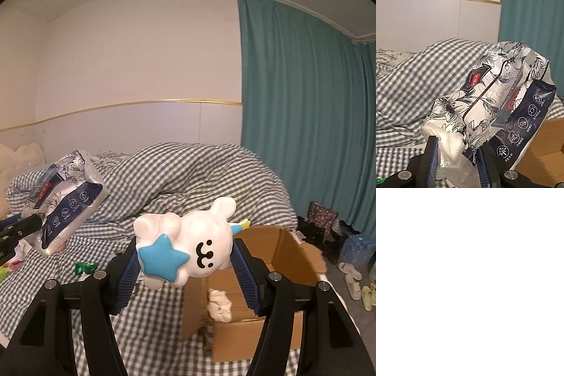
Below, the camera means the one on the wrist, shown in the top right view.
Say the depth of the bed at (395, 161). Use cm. It's 49.8 cm away.
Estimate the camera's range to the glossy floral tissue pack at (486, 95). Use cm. 13.9 cm, roughly.
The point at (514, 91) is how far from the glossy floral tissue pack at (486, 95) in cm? I'd say 2.4 cm.
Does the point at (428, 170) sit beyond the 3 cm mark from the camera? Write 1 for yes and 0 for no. 1
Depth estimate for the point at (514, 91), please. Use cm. I'd estimate 14.3 cm.
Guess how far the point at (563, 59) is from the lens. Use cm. About 177.9 cm.
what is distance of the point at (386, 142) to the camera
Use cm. Roughly 54.2 cm.
